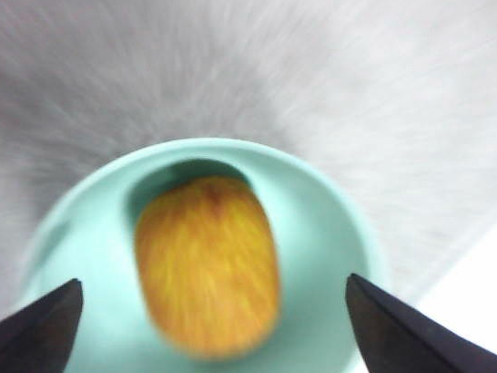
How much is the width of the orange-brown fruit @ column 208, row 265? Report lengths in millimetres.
52

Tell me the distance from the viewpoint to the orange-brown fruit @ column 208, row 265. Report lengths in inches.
5.6

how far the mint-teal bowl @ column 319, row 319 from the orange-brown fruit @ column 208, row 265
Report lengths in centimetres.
8.2

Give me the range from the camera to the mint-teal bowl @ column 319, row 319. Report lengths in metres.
0.196

